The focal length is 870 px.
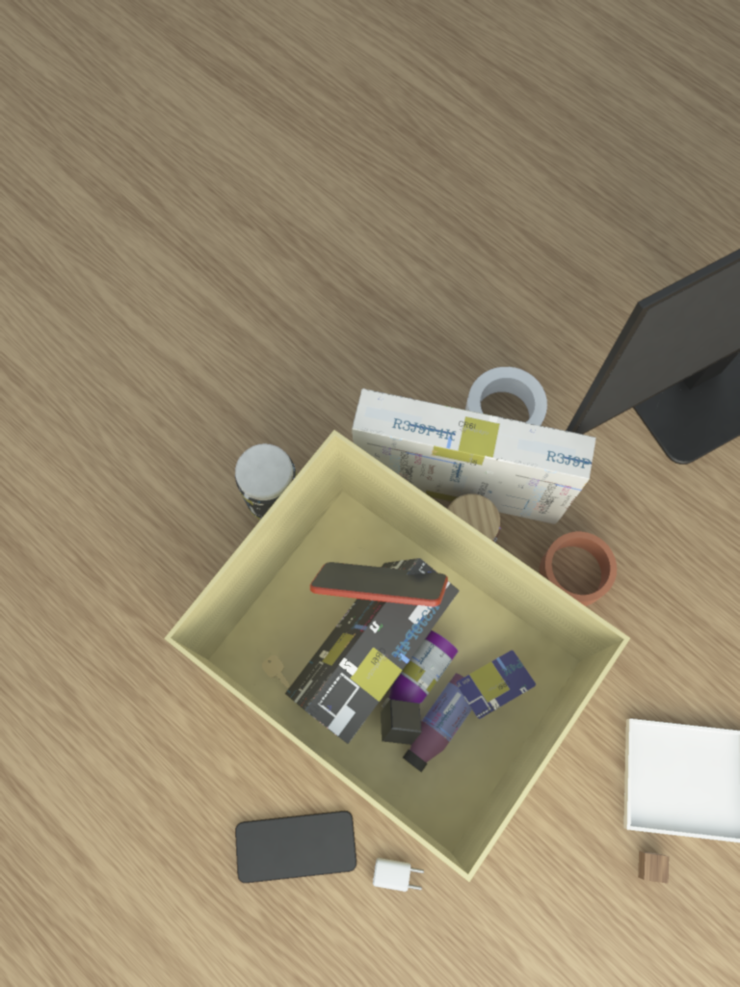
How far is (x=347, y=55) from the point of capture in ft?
4.702

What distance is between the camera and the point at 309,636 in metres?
1.148

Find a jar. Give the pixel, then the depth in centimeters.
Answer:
(263, 477), 109.4 centimeters

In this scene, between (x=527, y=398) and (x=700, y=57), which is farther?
(x=700, y=57)

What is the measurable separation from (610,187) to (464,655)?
76.5cm

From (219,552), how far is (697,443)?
682 millimetres

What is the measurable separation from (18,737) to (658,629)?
0.846 m

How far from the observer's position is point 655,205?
52.80 inches

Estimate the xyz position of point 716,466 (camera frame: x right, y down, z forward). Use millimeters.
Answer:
(486, -39, 1215)

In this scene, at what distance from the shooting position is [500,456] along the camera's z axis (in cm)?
101.0

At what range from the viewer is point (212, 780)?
1.098m

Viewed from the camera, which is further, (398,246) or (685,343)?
(398,246)

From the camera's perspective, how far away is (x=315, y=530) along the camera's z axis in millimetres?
1191

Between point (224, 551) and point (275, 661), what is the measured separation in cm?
16.7

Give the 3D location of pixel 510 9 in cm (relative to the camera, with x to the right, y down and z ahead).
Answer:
(23.6, -81.5, 145.8)

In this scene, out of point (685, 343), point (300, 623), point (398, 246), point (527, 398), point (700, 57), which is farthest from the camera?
point (700, 57)

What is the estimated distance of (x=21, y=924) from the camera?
1.052 meters

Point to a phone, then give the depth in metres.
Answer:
(295, 846), 1.067 metres

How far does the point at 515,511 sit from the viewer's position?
3.866 feet
